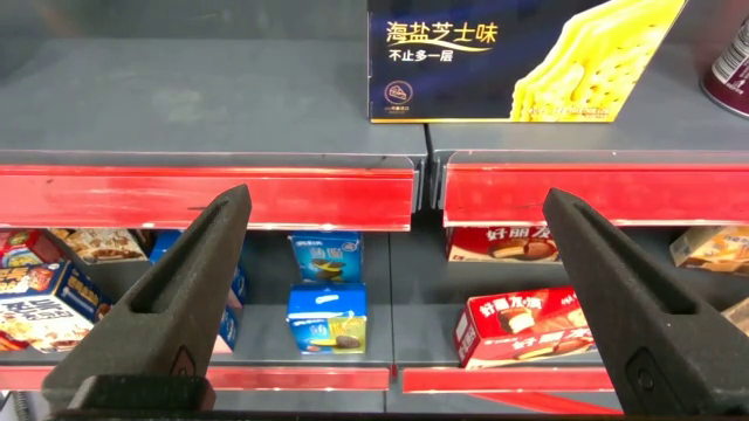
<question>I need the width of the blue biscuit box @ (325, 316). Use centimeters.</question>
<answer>Around 9.7 cm, I'd say.</answer>
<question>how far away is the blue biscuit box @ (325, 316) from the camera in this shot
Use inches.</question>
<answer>It's 18.5 in away.</answer>
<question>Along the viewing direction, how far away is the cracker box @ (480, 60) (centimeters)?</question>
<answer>21.9 cm from the camera.</answer>
